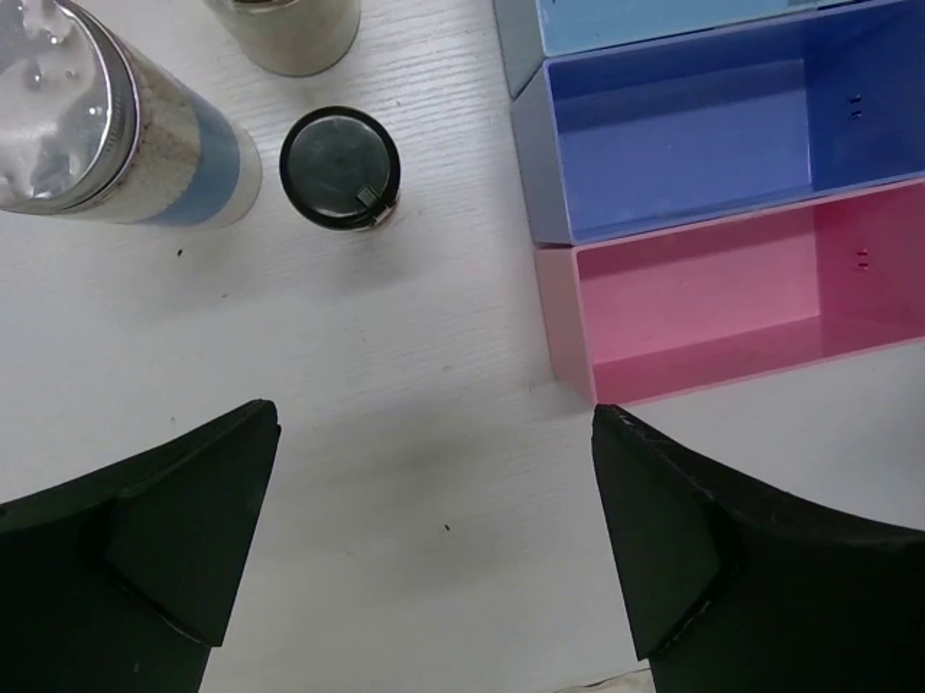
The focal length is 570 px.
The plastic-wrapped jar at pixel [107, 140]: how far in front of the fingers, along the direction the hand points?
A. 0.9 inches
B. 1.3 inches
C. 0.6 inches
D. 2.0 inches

D

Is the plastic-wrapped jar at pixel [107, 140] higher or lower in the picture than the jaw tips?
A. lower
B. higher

B

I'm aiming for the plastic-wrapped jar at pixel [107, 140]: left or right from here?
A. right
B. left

B

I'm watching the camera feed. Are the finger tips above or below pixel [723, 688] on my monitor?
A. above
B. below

A

